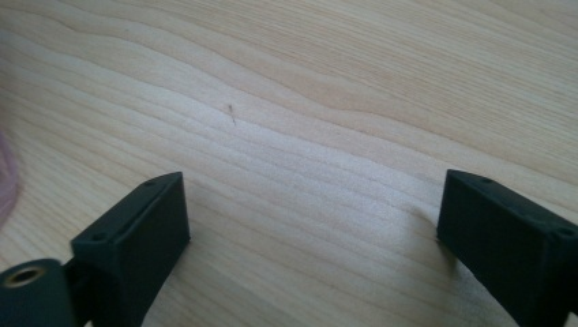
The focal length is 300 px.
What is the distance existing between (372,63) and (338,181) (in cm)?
6.3

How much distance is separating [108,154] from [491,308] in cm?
14.1

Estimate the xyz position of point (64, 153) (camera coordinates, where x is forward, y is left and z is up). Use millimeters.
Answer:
(114, 86, 4)

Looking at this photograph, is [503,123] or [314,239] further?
[503,123]

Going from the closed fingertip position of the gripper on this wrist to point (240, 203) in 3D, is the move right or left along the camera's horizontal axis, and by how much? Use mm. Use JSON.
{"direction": "left", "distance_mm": 26}

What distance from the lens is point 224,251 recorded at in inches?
3.79

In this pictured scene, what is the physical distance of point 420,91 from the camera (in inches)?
5.05

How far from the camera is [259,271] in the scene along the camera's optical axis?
3.68 inches

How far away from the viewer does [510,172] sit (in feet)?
0.361

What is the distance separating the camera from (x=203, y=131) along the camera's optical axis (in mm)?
119

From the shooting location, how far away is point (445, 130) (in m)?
0.119

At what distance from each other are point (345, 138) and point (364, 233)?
38mm

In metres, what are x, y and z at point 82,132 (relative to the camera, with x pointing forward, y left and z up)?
(0.118, 0.083, 0.012)

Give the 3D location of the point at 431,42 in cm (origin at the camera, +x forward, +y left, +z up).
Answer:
(14.3, -6.9, 5.8)

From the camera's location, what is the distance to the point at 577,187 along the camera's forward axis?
0.352 ft

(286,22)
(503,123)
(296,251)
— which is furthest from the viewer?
(286,22)

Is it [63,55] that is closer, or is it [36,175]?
[36,175]

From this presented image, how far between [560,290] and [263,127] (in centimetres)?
9.6

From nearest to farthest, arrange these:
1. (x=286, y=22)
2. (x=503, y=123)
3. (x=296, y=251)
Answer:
(x=296, y=251), (x=503, y=123), (x=286, y=22)

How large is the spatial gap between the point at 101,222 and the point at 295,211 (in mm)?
59

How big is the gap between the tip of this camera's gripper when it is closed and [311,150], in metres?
0.012

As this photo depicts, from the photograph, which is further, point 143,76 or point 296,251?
point 143,76

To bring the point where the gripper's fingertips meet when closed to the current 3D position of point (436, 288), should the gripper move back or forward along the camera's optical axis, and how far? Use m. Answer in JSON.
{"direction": "back", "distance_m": 0.021}

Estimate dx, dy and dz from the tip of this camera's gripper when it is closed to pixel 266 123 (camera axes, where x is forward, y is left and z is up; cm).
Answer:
(0.8, 1.8, 2.3)

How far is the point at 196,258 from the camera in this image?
0.095 m

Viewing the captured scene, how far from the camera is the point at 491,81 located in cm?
13.2

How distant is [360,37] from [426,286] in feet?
0.373
